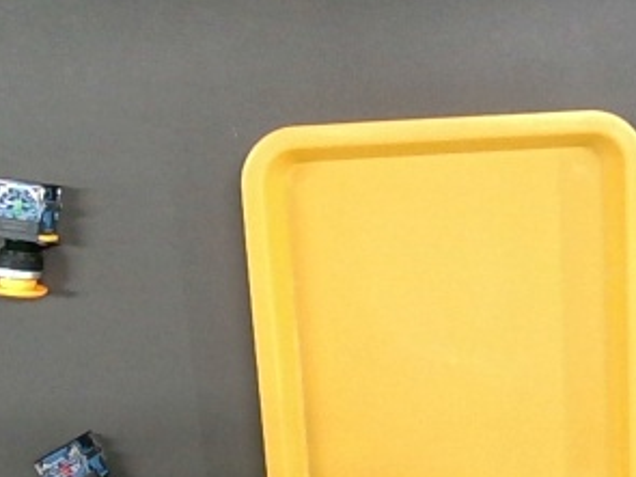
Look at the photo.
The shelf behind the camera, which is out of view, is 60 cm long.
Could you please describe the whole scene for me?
A yellow tray with rounded corners and a raised rim lies on a dark grey surface, running out of view at the right and bottom. Near the left edge are some small objects with dark, colourful printed patterns, along with a black item that has an orange-yellow end. The tray looks empty in the part that can be seen.
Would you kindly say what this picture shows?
The picture shows a yellow tray on a dark grey surface, with a few small, colourful objects near the left edge.
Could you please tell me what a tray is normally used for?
A tray is normally used for holding or carrying items together.
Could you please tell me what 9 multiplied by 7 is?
Nine multiplied by seven is 63.
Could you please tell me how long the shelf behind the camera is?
60 cm.
Distance between the point at 488,24 and the yellow tray at pixel 451,355 please
Report lengths in millimeters.
227 mm
